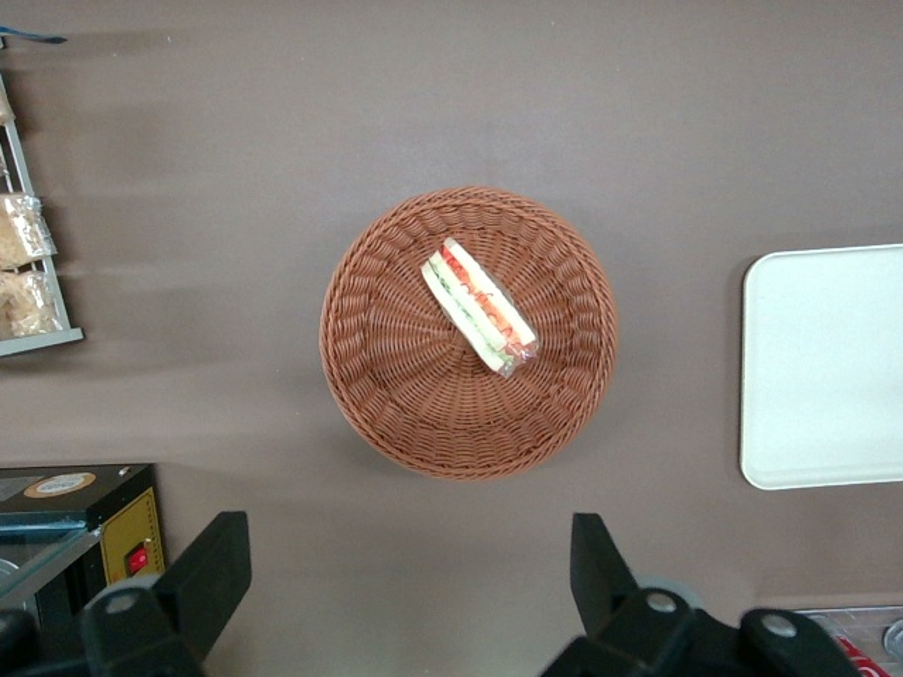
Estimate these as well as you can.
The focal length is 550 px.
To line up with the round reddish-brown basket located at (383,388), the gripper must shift left.
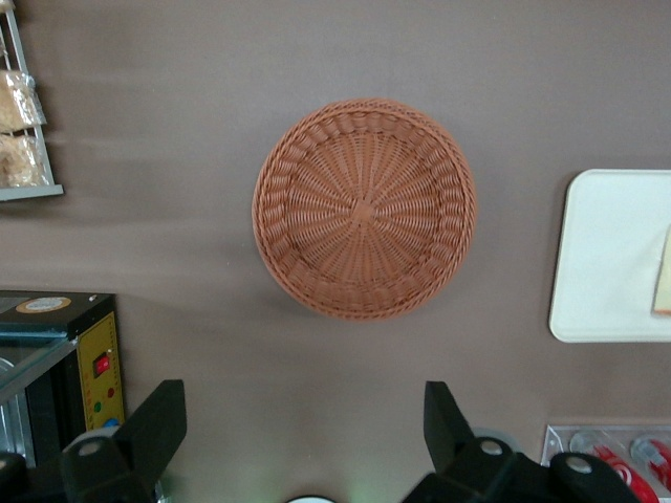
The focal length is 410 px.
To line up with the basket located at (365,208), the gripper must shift right.
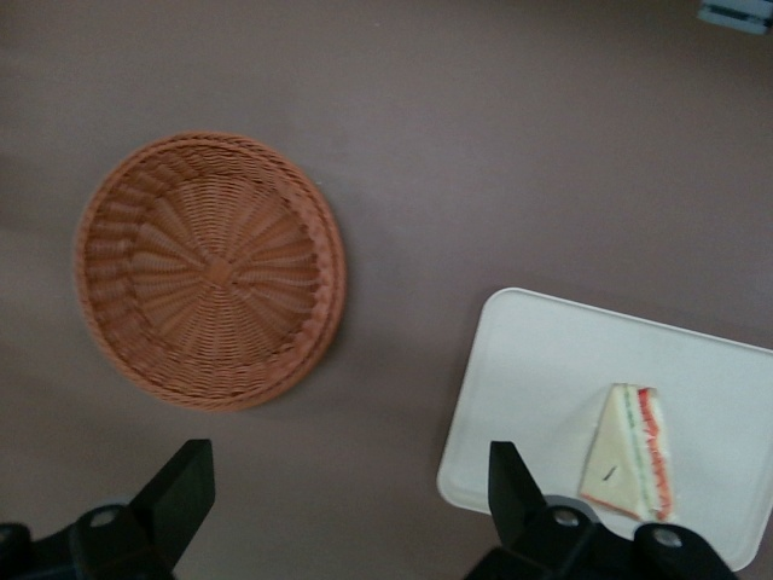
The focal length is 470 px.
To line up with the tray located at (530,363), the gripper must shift right.
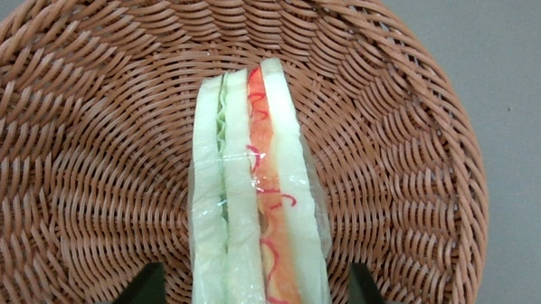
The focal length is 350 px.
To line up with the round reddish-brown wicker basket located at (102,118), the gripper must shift left.
